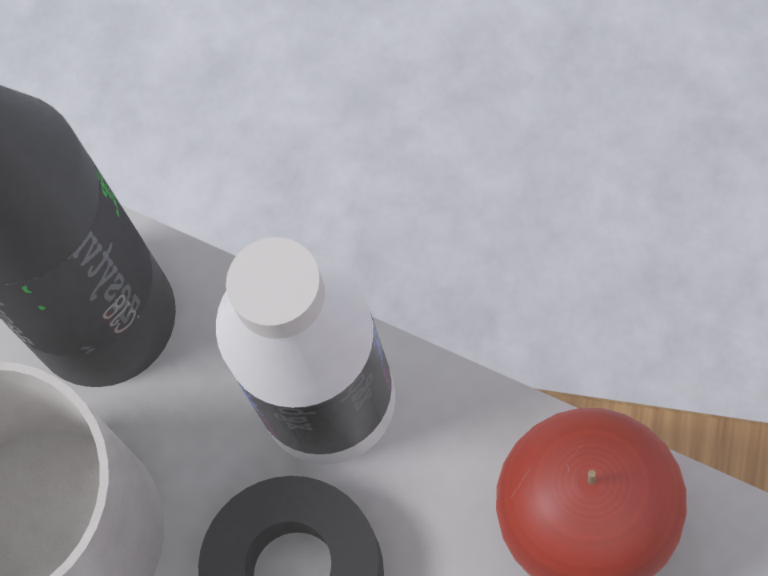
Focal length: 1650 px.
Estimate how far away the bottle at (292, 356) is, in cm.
55.0
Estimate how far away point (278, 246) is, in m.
0.527
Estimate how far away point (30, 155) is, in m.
0.511
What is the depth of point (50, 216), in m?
0.525
